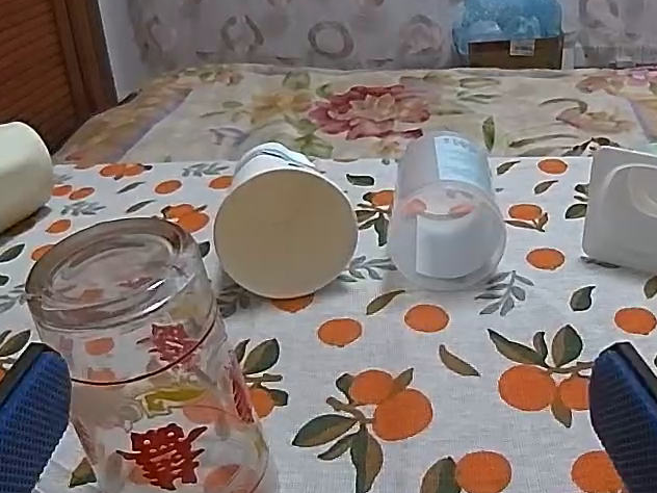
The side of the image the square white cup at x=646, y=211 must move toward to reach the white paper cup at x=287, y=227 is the left.
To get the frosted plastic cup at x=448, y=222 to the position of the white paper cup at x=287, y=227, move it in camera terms 7.9 cm to the left, 0.3 cm down and 0.4 cm forward.
